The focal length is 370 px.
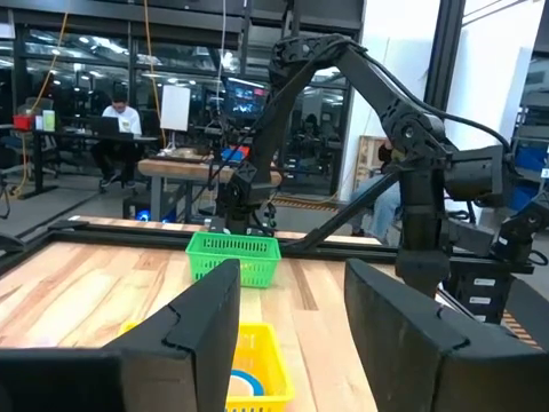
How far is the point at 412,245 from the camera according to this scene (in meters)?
0.516

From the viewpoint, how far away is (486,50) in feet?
12.402

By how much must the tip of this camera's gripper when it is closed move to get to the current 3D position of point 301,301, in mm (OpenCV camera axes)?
(36, 130, 472)

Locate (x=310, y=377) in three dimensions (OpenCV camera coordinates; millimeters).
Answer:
(40, 191, 411)

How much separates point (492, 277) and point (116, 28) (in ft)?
16.778

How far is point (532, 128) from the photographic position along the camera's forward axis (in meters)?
4.342

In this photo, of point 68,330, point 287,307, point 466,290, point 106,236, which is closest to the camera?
point 68,330

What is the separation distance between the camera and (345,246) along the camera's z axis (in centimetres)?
80.6

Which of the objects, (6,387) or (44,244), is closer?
(6,387)

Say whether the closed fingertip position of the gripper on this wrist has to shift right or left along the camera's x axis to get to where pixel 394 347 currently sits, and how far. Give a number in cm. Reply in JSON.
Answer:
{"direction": "right", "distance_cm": 1.8}

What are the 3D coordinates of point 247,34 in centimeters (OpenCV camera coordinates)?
(-35.1, -222.4, 481.7)

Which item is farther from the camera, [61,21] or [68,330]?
[61,21]

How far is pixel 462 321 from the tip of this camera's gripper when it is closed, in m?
0.050

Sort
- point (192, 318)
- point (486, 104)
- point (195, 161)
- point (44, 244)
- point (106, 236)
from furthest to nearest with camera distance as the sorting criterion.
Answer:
point (486, 104) → point (195, 161) → point (106, 236) → point (44, 244) → point (192, 318)

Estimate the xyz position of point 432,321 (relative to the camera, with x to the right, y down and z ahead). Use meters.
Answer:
(0.029, 0.021, 0.069)

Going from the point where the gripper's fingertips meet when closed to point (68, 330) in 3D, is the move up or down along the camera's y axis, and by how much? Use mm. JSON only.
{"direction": "down", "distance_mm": 131}

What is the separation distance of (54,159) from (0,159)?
77.0 cm

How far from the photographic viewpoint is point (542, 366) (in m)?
0.042

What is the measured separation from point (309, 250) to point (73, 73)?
4775 mm

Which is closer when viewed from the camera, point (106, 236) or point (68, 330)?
point (68, 330)

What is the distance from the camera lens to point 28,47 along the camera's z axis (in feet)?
14.488

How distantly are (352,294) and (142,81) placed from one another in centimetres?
504.4

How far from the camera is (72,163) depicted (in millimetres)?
4414

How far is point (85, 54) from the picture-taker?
4.432 metres

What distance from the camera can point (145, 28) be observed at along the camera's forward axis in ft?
15.138

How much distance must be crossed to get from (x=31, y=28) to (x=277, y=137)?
17.680 ft

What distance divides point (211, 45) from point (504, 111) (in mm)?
3465
